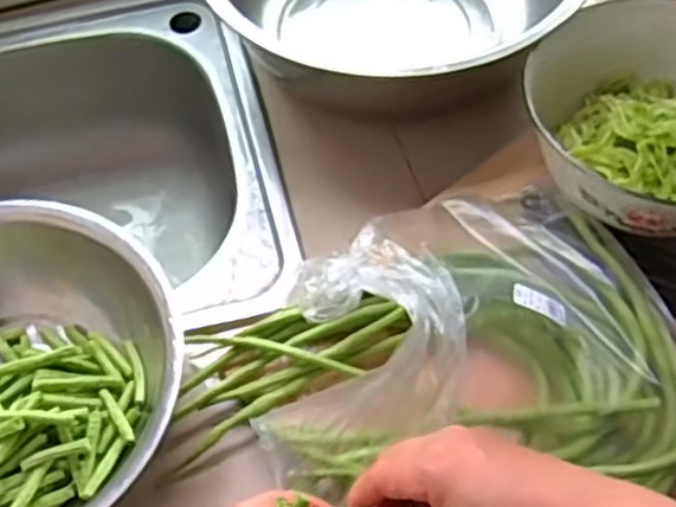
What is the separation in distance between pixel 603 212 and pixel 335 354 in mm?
217

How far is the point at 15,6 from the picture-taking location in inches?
31.87

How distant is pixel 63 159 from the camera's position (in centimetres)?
86.4

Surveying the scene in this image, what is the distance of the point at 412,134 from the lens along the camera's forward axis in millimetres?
720

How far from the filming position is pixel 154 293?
1.797 feet

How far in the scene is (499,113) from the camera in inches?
28.18

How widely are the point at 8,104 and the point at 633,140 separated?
59.1 centimetres

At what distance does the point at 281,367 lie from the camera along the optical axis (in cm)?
57.4

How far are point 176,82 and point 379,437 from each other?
50.5 cm

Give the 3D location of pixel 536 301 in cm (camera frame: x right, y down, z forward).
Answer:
(13.1, 3.3, 54.9)

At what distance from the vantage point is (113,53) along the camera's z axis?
0.832 metres

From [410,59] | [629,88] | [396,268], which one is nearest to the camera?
[396,268]

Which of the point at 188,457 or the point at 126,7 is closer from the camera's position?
the point at 188,457

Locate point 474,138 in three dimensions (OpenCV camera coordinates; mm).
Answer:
(115, -97, 713)

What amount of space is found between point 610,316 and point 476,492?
237 millimetres

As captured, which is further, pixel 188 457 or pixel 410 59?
pixel 410 59

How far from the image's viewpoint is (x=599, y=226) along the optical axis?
0.610m

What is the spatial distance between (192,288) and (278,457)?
0.175 metres

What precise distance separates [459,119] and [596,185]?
17.5cm

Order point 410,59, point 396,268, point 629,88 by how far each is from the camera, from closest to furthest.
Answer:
point 396,268
point 629,88
point 410,59

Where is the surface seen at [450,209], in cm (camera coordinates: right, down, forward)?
(8.4, -3.2, 62.2)

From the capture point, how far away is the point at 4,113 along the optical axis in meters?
0.823

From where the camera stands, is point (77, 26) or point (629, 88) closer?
point (629, 88)
